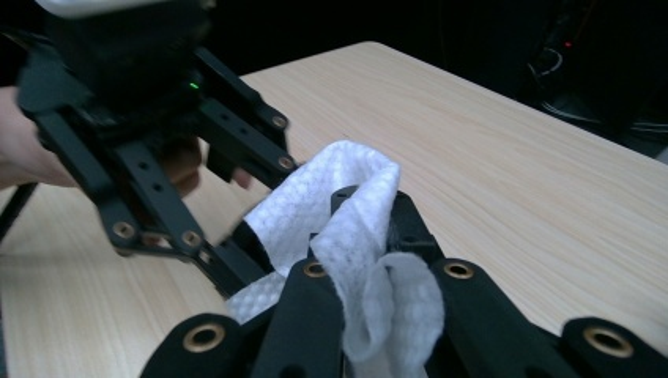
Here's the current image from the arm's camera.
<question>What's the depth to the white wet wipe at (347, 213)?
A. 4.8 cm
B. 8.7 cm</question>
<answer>B</answer>
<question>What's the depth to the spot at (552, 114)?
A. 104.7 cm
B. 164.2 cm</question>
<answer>B</answer>
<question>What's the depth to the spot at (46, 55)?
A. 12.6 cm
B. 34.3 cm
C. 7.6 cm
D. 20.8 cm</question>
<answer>A</answer>
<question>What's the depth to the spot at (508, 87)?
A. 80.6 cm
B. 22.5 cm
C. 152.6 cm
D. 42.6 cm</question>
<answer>C</answer>
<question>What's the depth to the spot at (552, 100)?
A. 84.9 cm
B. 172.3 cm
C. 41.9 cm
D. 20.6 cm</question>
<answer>B</answer>
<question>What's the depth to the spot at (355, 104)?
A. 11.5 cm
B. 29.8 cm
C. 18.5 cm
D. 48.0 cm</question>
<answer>D</answer>
